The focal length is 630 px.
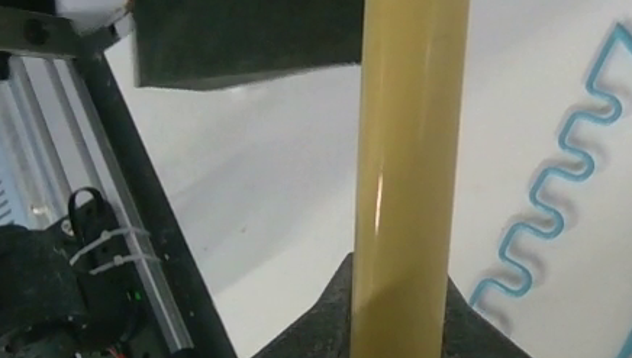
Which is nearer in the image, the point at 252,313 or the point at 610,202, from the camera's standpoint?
the point at 610,202

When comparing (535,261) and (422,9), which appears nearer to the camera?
(422,9)

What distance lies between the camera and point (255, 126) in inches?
21.62

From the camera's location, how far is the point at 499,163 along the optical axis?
46.7 cm

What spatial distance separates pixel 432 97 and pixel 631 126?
434mm

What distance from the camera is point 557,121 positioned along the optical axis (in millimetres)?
458

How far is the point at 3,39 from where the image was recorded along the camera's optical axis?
0.15 metres

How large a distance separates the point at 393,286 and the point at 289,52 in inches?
3.07

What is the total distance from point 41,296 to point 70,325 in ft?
0.09

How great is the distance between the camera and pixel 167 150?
1.890ft

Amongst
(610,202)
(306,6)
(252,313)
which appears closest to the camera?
(306,6)

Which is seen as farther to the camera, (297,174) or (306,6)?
(297,174)

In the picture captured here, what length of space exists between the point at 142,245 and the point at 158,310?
0.196ft

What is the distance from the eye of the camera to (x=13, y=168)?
625 millimetres

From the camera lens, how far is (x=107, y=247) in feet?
1.84

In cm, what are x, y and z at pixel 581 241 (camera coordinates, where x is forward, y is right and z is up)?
(43.1, 19.3, -4.5)

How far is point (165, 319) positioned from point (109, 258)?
7.4cm

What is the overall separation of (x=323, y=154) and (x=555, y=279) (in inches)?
8.23

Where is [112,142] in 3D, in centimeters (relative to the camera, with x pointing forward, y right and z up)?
(60.6, -18.4, 3.3)

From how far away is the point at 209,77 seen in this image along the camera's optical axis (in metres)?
0.15

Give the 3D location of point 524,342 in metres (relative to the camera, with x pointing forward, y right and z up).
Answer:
(0.430, 0.149, -0.118)

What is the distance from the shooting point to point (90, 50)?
2.125 ft

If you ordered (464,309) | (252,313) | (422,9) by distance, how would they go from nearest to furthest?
1. (422,9)
2. (464,309)
3. (252,313)
